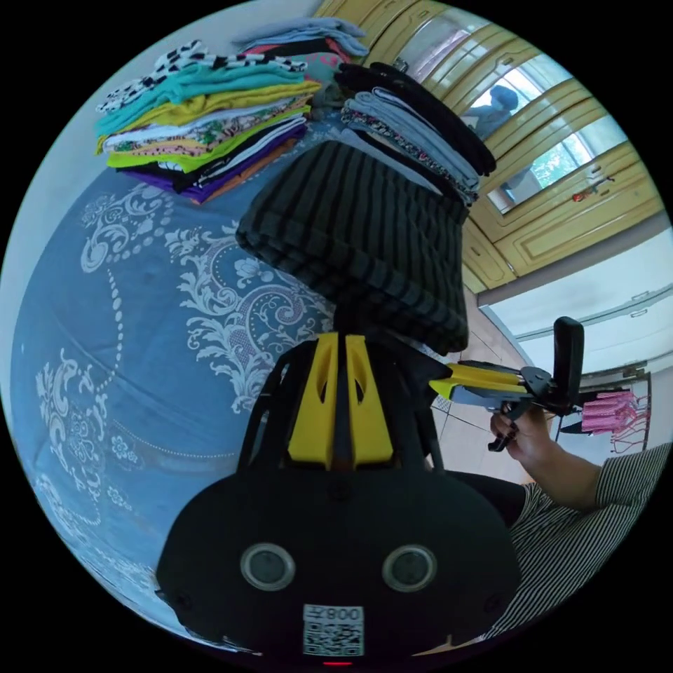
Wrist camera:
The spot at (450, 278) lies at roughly 363 millimetres from the camera.
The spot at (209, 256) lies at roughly 280 millimetres from the camera.
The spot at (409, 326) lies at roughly 313 millimetres from the camera.
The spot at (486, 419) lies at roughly 1421 millimetres from the camera.
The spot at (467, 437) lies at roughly 1299 millimetres from the camera.
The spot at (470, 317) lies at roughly 1527 millimetres from the camera.
